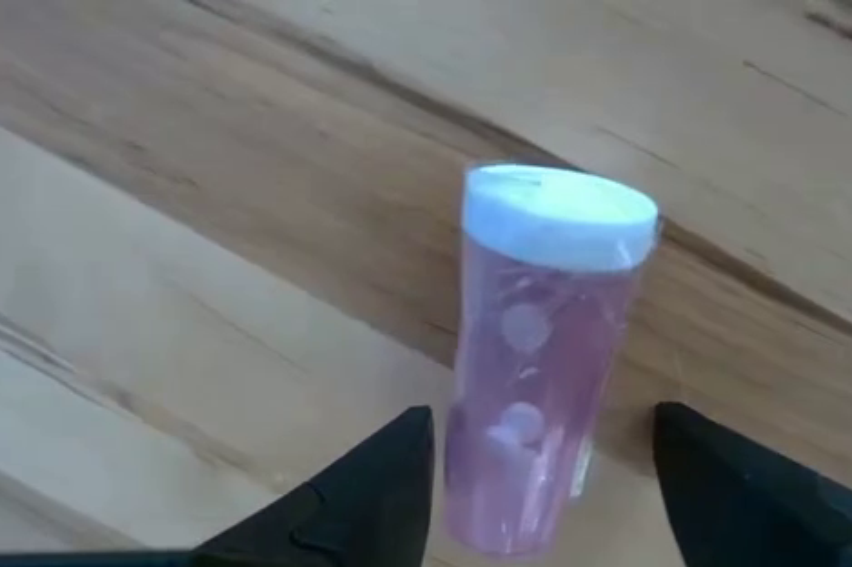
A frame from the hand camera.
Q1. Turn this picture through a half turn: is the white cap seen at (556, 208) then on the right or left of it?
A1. Left.

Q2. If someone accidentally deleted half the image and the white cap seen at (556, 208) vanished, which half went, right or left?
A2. Right.

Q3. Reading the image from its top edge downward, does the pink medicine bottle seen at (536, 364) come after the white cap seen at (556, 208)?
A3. Yes.

